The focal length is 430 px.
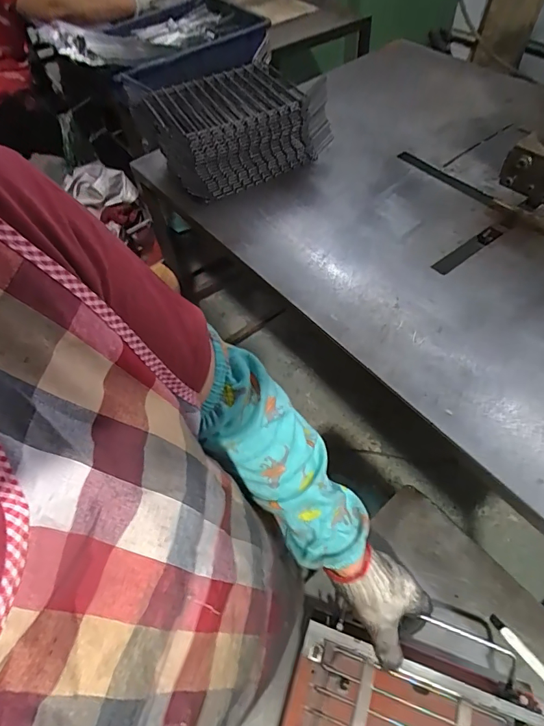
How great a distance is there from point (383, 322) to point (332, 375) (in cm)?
86.4

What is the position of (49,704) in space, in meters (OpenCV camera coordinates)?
(-0.090, 0.138, 0.173)

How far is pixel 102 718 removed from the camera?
0.19 metres

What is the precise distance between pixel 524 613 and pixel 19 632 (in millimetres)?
552

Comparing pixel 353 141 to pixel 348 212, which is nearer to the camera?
pixel 348 212

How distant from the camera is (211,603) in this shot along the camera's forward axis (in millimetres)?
261

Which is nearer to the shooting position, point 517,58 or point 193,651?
point 193,651

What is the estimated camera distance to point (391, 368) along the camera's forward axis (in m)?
0.55

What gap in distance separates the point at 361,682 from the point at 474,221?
26.57 inches

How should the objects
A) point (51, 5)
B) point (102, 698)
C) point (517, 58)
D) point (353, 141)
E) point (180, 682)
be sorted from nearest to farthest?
point (102, 698) → point (180, 682) → point (353, 141) → point (51, 5) → point (517, 58)

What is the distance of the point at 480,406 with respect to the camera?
0.51 meters

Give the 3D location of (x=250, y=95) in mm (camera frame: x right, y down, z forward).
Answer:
(-38, -469, 750)

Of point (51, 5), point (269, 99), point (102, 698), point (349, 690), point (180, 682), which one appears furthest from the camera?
point (51, 5)

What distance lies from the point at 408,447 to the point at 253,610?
3.802 feet

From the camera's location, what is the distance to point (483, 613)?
0.50 m

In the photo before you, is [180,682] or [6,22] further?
[6,22]

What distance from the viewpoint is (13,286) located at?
183 mm

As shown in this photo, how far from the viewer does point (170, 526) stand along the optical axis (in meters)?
0.22

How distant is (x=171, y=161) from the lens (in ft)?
2.44

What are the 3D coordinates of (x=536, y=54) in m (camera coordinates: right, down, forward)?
(1.330, -1.549, 2.153)

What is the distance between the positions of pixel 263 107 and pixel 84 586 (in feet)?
2.49

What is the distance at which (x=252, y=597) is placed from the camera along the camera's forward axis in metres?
0.31

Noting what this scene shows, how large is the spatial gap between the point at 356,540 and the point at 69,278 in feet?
1.11
